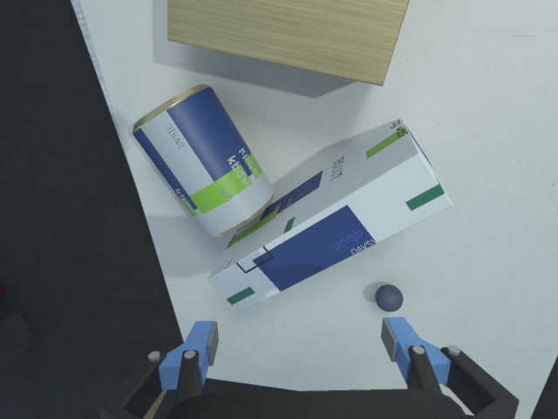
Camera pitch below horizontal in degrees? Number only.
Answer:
60
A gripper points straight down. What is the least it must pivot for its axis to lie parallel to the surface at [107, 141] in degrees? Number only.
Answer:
90
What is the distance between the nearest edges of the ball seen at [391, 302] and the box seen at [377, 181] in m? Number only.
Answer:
0.095
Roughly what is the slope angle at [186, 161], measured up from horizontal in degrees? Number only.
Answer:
11
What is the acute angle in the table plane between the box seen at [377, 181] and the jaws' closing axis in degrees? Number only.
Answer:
39
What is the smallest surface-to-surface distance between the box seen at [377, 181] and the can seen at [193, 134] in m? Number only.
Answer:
0.012
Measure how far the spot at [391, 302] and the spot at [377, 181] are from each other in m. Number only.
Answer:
0.173
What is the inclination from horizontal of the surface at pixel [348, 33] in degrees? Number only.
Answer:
0
